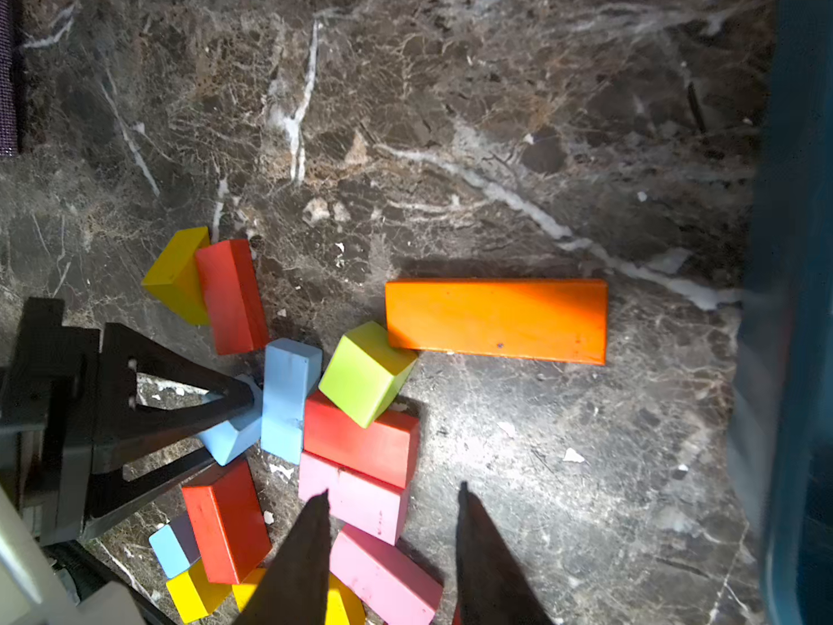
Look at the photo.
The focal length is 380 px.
Does dragging the blue bar at pixel x=286, y=399 leftward take it away from the middle of the image?
A) yes
B) no
A
If this photo were rotated 90 degrees clockwise, would the blue bar at pixel x=286, y=399 end up nearer the bottom or top?
A) top
B) bottom
A
To line up the gripper with the long orange bar at pixel x=494, y=320, which way, left or right, should the long orange bar at pixel x=494, y=320 be moved in the camera's view?
A) right
B) left
B
